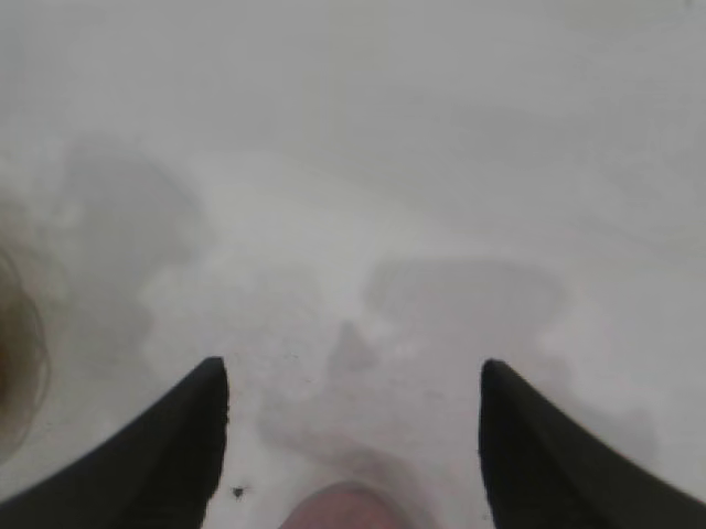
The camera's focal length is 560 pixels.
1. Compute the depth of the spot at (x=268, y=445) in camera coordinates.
I'd say 248 millimeters.
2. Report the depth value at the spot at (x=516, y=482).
Somewhere near 99 millimeters.
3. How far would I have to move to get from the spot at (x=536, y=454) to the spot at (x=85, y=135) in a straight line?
I get 276 millimeters.
